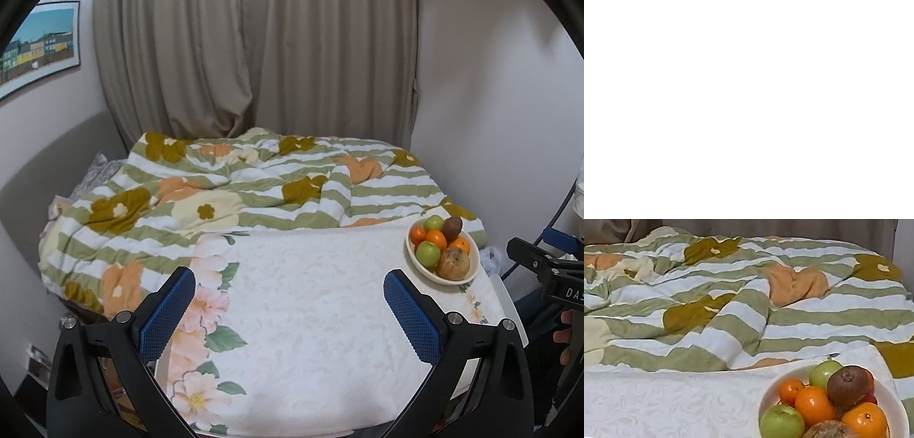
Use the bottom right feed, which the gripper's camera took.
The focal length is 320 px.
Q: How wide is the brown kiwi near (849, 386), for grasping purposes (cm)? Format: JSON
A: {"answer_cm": 5.5}
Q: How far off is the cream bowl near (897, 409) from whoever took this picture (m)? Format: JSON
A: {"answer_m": 0.386}
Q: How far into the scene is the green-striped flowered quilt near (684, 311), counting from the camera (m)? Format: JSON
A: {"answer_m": 0.892}
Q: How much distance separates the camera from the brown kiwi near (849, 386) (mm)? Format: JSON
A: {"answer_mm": 355}
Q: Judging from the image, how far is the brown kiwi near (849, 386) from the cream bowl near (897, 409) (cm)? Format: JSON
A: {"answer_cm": 9.7}
